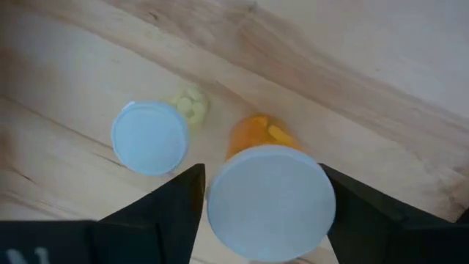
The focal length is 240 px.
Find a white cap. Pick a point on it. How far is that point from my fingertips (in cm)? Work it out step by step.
Where the fingertips would meet: pixel (260, 173), depth ≈ 10.9 cm
White cap: pixel (272, 197), depth ≈ 7.8 cm
Forward = object depth − fingertip depth = 7.8 − 10.9 = -3.1 cm
Right of the fingertips ≈ 0.1 cm
Down from the fingertips ≈ 0.3 cm
Distance = √(forward² + right² + down²) = √((-3.1)² + 0.1² + 0.3²) = 3.1 cm
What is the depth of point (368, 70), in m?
0.125
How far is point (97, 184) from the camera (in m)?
0.155
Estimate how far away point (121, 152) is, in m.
0.080
